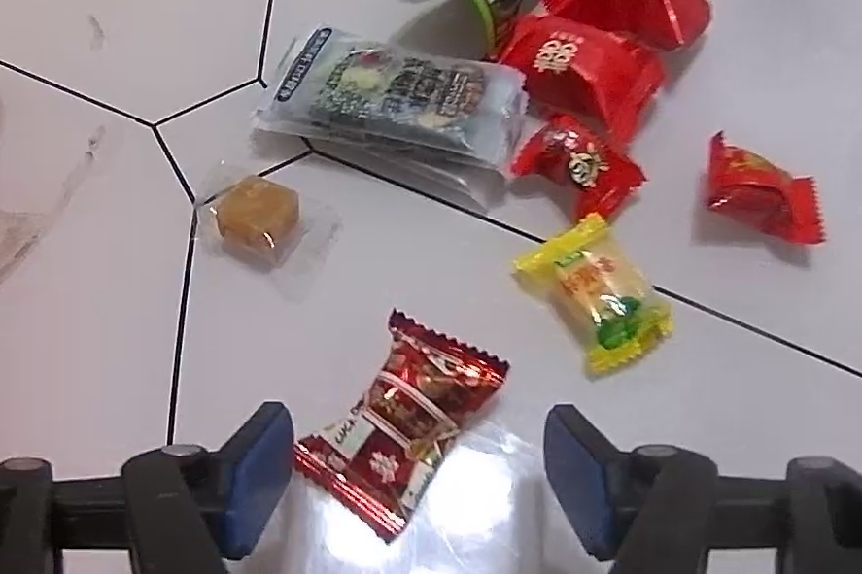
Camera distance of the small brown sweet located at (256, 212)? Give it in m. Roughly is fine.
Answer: About 0.22 m
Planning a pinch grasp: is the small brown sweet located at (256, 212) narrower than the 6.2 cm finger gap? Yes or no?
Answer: Yes
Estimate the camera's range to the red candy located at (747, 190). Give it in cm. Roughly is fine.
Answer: About 22 cm
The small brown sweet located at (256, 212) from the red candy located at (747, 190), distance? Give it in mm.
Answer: About 158 mm
